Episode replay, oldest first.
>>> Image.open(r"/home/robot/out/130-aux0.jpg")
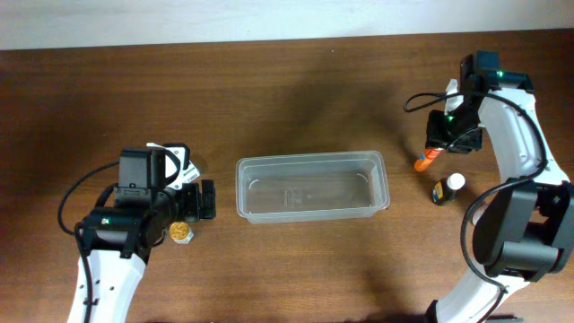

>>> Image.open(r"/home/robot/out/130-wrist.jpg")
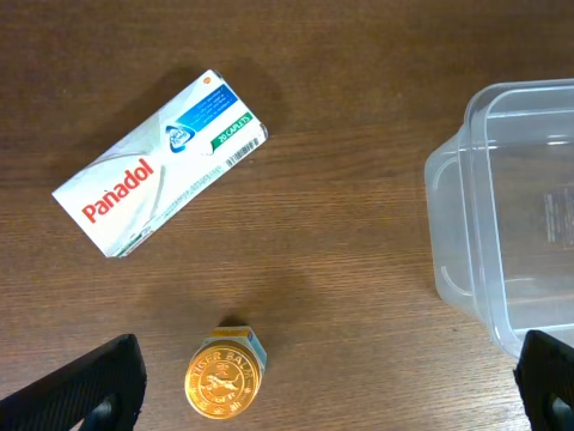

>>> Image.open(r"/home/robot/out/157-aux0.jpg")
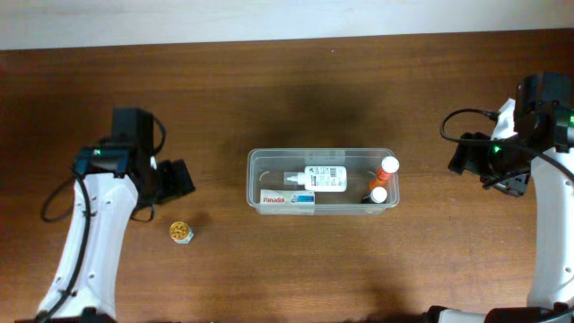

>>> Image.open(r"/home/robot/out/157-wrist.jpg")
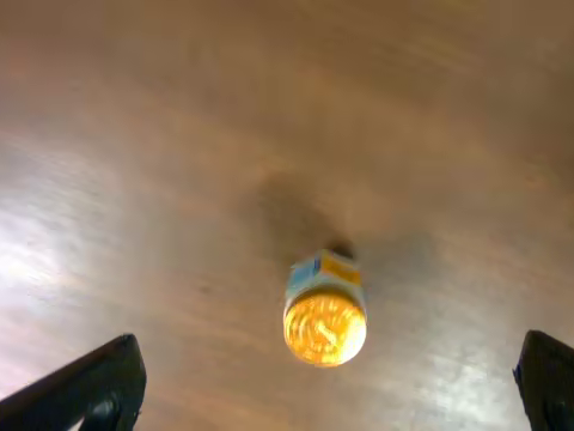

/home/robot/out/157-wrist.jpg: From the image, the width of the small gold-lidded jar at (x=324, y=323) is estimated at 4.1 cm.
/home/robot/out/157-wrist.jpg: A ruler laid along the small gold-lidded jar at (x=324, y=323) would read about 6.7 cm.
